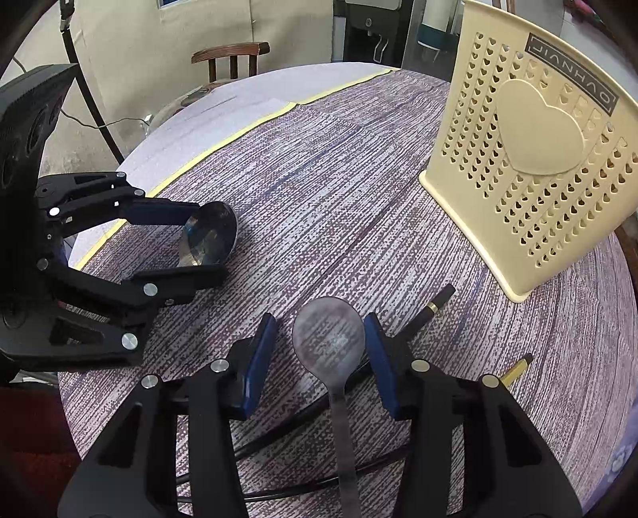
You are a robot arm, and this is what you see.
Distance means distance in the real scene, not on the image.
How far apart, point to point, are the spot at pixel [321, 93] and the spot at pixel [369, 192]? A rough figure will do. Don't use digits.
Eight inches
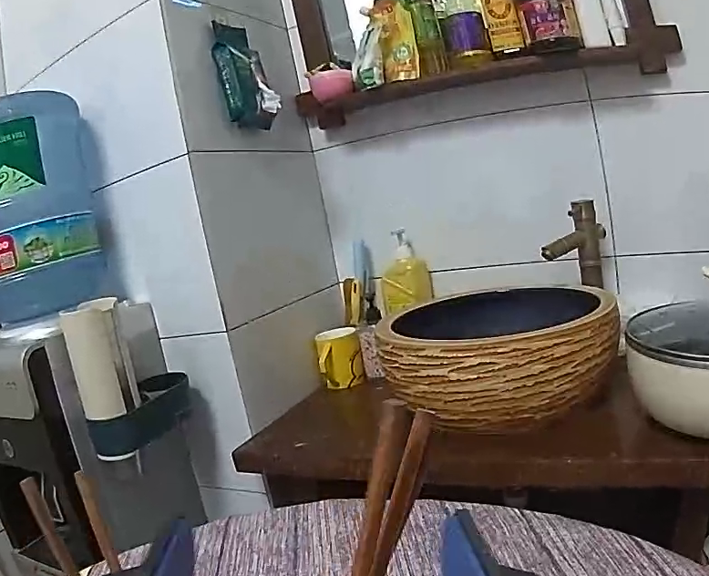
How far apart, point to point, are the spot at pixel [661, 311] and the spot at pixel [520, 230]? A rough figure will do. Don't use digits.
Fourteen inches
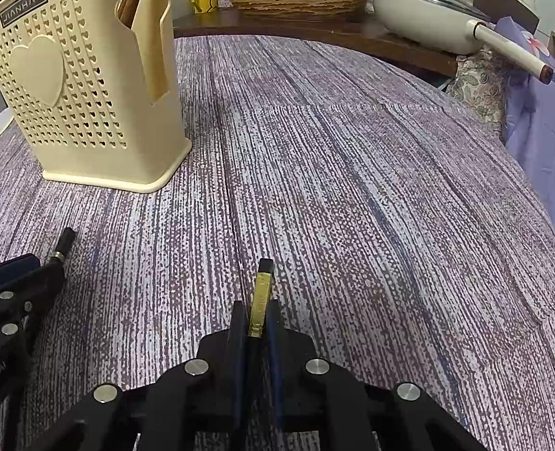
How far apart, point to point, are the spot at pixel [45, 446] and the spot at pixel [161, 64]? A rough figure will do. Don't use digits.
Seven inches
